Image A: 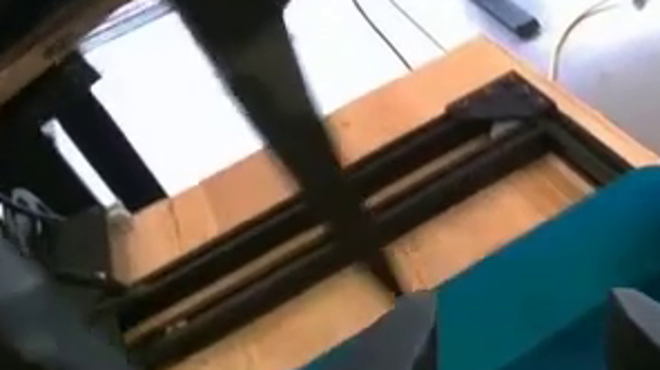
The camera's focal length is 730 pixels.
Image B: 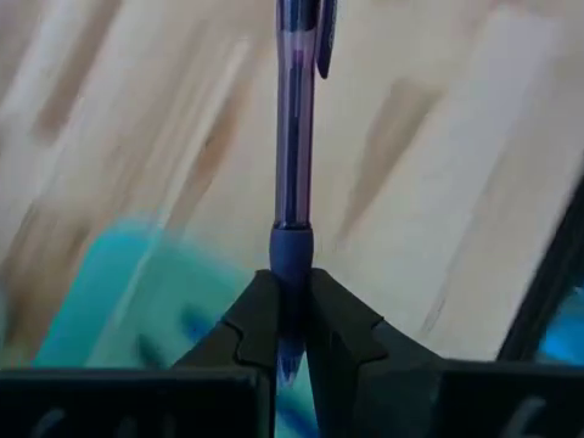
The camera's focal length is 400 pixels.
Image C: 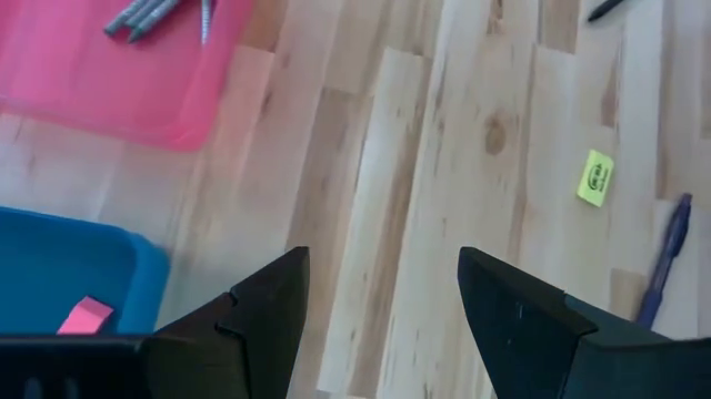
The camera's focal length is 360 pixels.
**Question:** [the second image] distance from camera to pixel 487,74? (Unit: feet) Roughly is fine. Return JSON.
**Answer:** {"answer_ft": 1}

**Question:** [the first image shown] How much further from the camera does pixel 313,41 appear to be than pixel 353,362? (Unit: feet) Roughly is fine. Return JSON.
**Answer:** {"answer_ft": 9}

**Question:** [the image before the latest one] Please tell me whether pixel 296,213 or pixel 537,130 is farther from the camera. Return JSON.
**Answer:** {"answer": "pixel 537,130"}

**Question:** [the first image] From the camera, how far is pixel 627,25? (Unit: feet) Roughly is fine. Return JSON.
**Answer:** {"answer_ft": 7}

